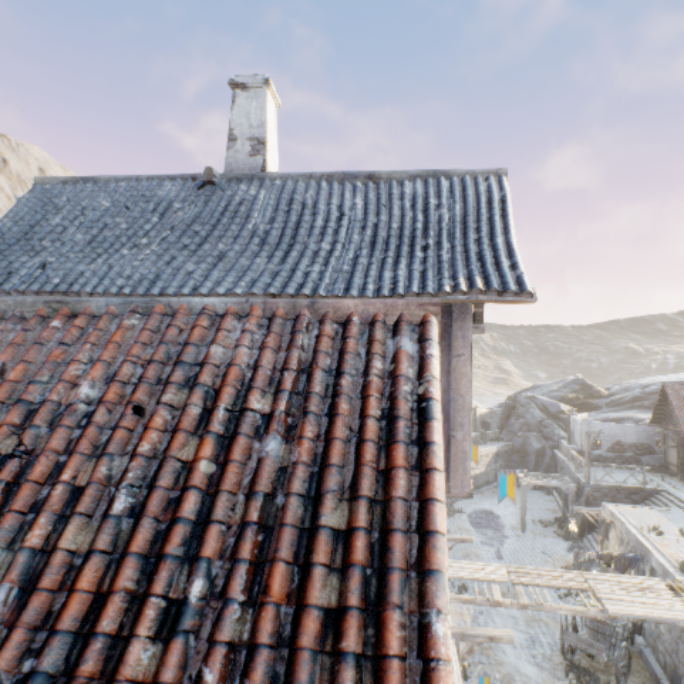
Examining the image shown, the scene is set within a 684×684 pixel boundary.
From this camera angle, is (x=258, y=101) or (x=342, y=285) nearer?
(x=342, y=285)

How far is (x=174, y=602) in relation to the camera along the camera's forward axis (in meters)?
2.49

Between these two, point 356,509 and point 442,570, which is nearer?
point 442,570

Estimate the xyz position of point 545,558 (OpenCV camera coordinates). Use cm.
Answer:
(1057, 1118, 2265)

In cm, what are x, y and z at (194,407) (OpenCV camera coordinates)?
(-105, 47, 332)

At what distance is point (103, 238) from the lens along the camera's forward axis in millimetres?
8896

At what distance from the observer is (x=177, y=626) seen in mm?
2360

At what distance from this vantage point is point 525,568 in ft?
42.4

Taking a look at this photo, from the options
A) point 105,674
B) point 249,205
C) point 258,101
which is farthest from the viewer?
point 258,101

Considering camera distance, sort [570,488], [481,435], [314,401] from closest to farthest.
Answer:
[314,401]
[570,488]
[481,435]

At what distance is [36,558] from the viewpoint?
8.96 ft

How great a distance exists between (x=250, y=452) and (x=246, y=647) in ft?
3.69

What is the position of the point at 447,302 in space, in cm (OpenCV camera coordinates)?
(163, -61, 690)

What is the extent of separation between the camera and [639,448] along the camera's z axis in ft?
100

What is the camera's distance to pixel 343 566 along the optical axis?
8.19 ft

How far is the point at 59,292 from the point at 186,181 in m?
3.82

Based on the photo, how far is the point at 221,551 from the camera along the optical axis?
264cm

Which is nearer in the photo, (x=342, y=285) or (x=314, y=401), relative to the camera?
(x=314, y=401)

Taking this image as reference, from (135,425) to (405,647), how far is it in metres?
2.28

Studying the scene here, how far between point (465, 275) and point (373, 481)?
506cm

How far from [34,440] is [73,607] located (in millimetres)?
1299

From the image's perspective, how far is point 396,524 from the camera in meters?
2.58

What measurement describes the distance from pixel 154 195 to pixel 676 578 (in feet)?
54.9
